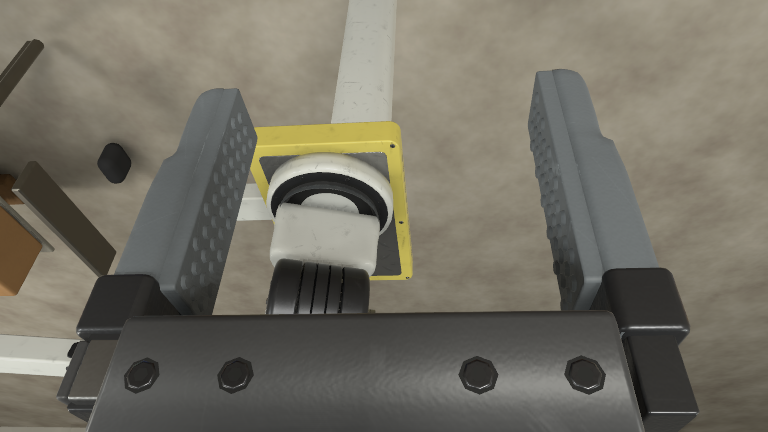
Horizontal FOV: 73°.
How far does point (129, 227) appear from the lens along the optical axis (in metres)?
2.410

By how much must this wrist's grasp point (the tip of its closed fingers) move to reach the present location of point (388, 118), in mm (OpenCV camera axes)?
(6, -124, 680)

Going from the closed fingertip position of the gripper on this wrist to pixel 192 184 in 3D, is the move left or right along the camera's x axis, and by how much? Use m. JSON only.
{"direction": "left", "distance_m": 0.039}

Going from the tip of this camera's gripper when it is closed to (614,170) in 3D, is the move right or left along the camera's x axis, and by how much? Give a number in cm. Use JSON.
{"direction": "right", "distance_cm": 4.2}

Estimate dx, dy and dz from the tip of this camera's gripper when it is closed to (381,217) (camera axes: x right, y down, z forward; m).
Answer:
(-0.003, 0.028, 0.435)

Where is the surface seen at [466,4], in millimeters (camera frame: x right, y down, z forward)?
(234, -599, 1478)

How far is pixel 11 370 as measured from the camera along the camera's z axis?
20.51 inches

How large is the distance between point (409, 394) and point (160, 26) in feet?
5.760

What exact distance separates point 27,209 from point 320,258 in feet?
7.783

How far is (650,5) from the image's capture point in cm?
145.9

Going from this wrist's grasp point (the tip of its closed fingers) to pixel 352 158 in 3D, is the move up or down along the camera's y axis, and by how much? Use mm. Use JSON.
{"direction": "up", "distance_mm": 31}

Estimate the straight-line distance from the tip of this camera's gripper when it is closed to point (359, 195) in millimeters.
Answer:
396

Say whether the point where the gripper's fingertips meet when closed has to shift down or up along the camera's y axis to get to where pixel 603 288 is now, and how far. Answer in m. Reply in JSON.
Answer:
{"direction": "down", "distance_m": 0.038}

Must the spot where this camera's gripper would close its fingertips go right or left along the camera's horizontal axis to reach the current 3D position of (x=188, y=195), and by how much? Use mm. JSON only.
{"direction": "left", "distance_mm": 40}

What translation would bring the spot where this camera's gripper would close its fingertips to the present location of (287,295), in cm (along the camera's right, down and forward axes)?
(-8.3, 9.5, 31.8)

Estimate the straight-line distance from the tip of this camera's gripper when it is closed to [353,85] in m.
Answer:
0.723

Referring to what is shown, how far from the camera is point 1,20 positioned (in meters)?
1.578

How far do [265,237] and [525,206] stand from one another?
46.37 inches

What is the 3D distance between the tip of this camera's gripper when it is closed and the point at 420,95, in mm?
1660

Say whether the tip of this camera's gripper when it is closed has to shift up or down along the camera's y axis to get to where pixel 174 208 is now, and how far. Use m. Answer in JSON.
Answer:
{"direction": "down", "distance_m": 0.025}
